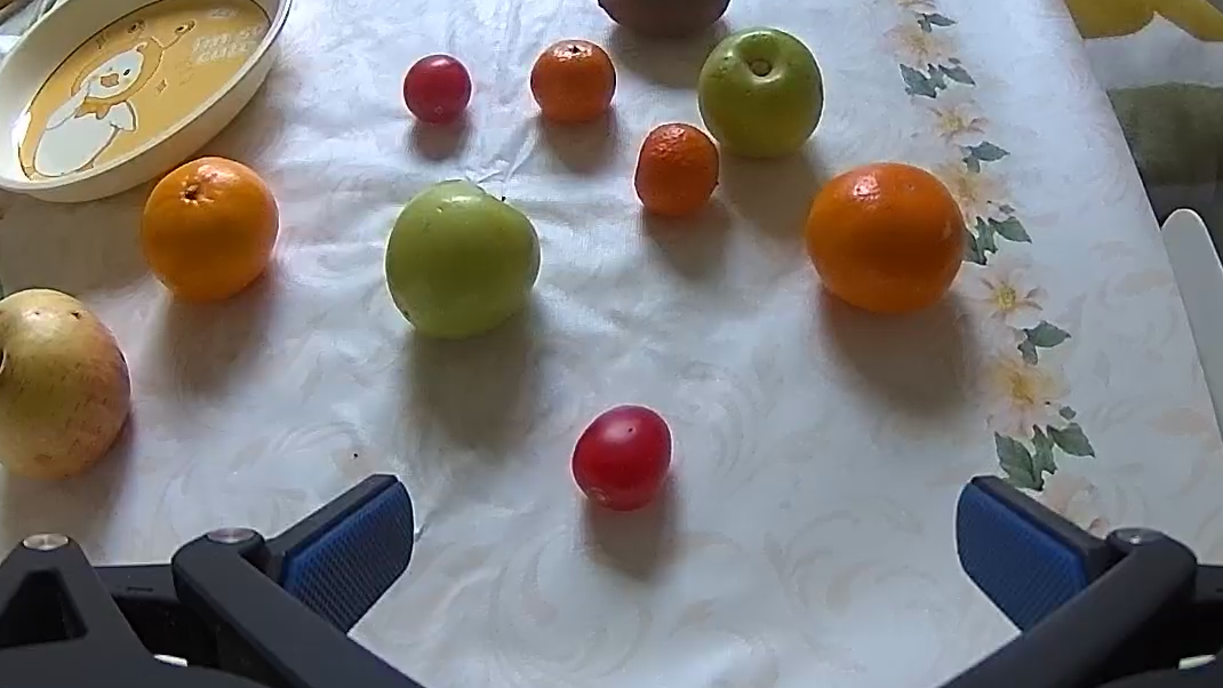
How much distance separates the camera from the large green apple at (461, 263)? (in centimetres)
27.4 centimetres

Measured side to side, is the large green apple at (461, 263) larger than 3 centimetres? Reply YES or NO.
YES

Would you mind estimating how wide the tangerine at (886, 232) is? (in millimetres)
57 millimetres

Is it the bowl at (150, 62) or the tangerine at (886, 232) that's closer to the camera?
the tangerine

